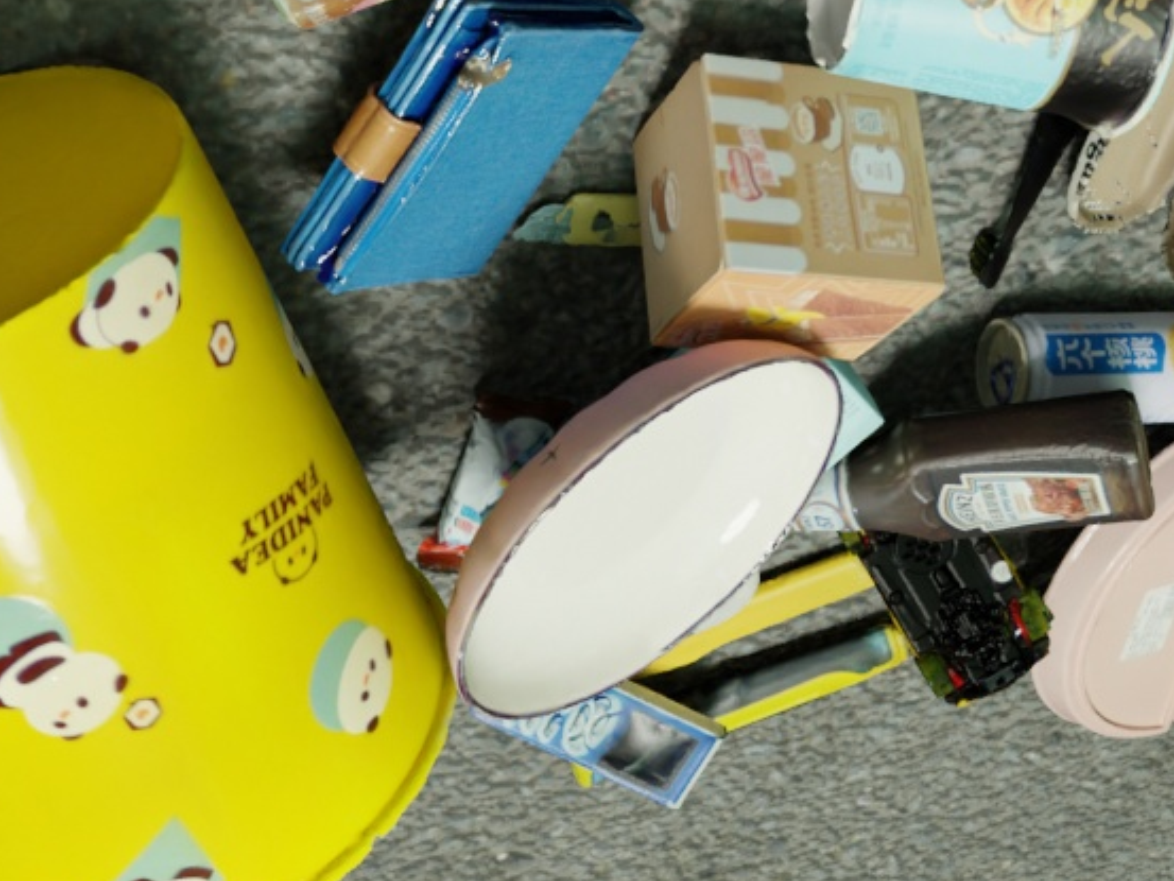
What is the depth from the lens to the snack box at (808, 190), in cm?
77.1
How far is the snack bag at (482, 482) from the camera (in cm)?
87.6
